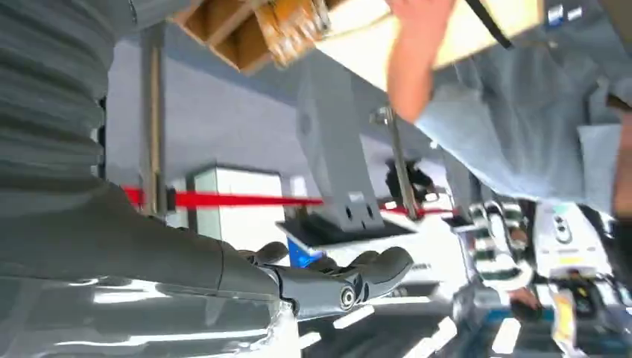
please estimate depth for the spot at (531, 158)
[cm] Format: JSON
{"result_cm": 57.9}
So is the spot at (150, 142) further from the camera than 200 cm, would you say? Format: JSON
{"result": false}
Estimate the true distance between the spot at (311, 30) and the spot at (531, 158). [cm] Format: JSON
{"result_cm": 53.4}
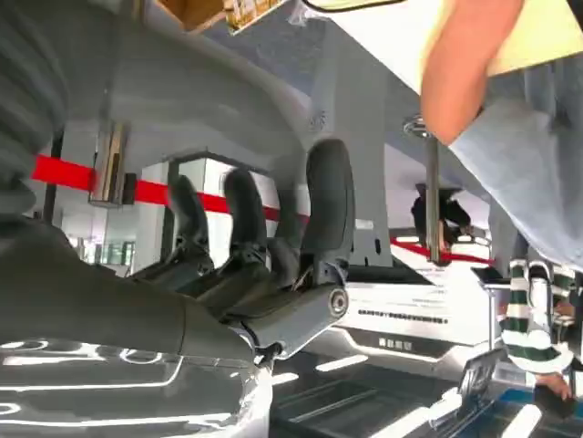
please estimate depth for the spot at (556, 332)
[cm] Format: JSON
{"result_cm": 181.4}
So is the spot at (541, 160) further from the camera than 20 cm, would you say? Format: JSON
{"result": true}
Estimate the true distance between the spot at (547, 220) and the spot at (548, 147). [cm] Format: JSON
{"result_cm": 9.9}
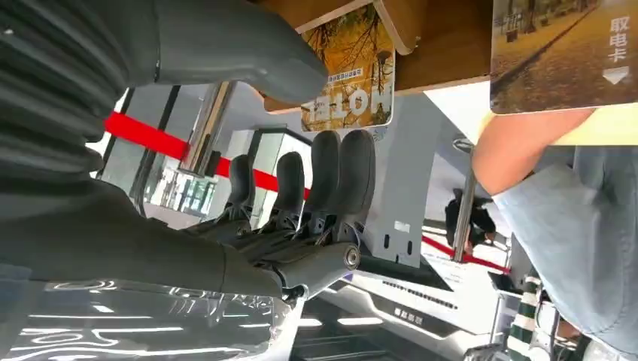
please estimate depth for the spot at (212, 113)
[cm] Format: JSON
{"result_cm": 82.9}
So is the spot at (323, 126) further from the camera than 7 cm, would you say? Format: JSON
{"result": true}
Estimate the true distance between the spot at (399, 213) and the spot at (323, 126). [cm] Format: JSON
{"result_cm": 108.4}
